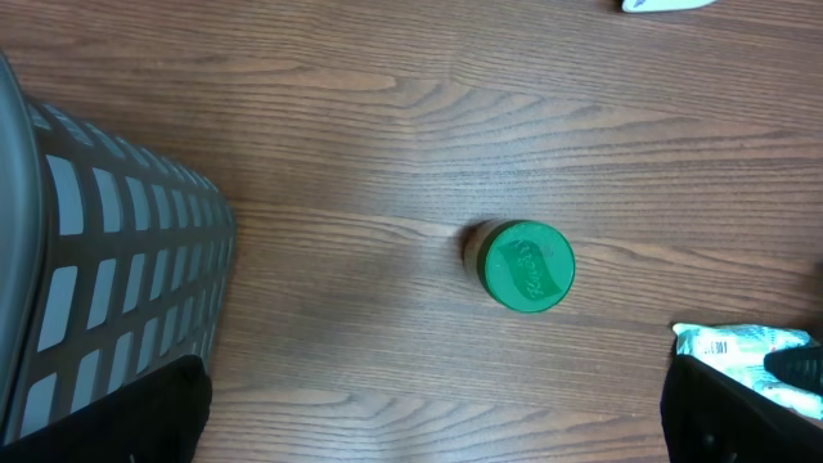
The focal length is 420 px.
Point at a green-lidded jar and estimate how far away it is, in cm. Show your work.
Position in the image: (518, 255)
Edge pixels: (520, 220), (520, 311)
Apparent span = 311 - 220 = 91 px
Actual span: about 6.4 cm
Distance from the camera = focal length * actual span / apparent span = 420 * 6.4 / 91 = 29.5 cm
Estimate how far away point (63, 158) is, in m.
0.13
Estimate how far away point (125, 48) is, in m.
0.35
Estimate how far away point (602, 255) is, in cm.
38.2
